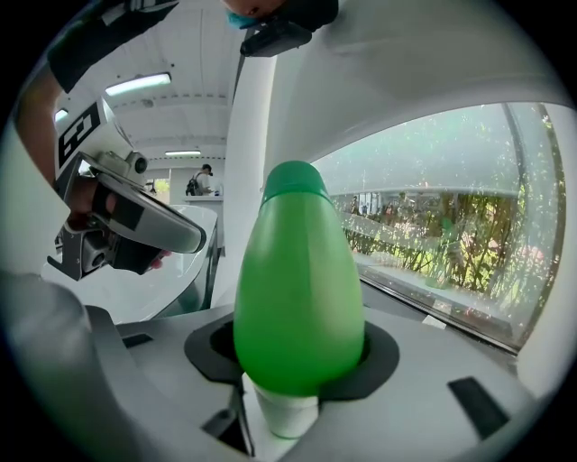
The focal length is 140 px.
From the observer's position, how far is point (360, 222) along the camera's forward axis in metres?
0.49

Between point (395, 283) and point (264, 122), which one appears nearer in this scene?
point (395, 283)

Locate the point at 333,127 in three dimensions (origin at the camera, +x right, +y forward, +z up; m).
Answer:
(0.066, 0.174, 0.158)

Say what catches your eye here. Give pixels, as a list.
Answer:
- cleaner bottle (297,281)

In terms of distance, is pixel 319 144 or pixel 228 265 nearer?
pixel 319 144

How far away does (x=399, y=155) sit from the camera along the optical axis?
10.98 inches

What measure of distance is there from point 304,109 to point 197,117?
3.60m

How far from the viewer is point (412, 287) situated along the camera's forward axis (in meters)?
0.25

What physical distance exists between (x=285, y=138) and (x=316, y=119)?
0.17 m

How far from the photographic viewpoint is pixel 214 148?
321.1 cm

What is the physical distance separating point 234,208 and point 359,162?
1.848ft

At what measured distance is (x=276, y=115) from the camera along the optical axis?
416 millimetres

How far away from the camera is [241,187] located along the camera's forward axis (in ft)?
2.06

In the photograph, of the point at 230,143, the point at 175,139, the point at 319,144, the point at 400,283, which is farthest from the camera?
the point at 175,139

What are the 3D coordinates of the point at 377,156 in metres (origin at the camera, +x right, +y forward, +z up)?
(0.264, 0.339, 0.225)

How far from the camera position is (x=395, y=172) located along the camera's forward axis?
0.31m

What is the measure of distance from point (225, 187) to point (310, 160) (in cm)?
51.0

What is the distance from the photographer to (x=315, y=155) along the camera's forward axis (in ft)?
0.72
